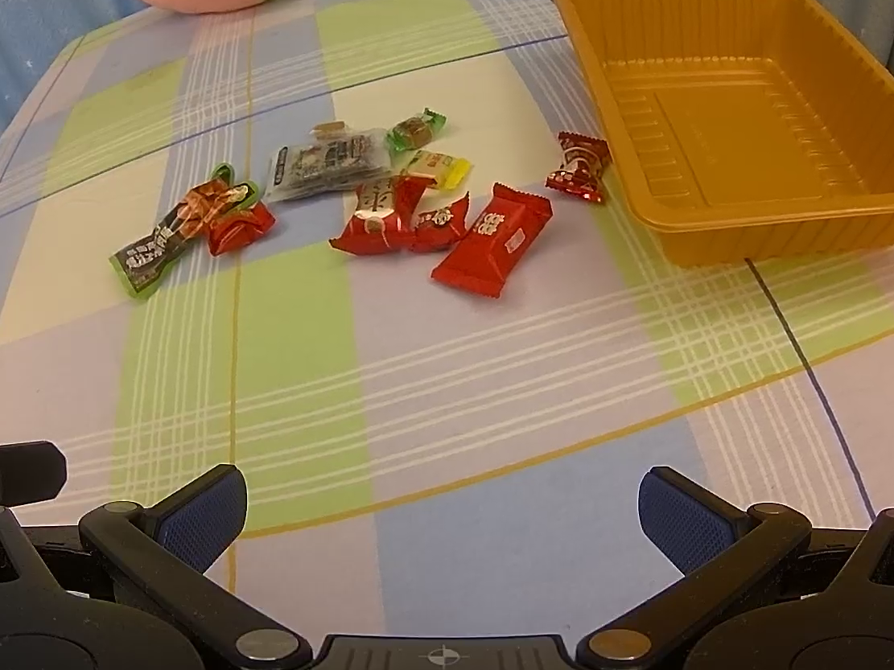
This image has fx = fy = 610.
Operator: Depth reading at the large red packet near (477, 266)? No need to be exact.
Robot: I'd say 0.31 m.
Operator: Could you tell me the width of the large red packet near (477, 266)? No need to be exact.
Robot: Maybe 0.03 m.
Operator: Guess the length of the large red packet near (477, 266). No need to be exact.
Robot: Best guess, 0.06 m.
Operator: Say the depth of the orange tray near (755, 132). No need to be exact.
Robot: Close to 0.37 m.
